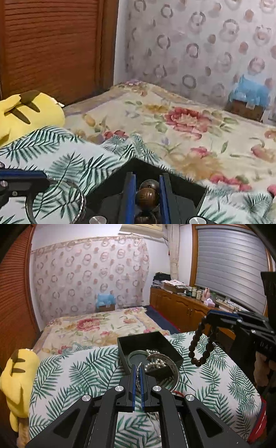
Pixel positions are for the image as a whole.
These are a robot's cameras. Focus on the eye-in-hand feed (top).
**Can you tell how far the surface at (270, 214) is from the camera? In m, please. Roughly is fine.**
It's roughly 0.59 m from the lens.

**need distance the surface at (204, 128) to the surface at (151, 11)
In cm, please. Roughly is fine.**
About 149 cm apart.

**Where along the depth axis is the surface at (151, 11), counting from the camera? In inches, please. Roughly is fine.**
Maybe 82 in.

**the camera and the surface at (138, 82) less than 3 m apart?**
yes

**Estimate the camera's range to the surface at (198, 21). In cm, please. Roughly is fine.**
It's 190 cm away.

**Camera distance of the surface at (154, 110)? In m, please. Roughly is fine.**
I'd say 1.30 m.

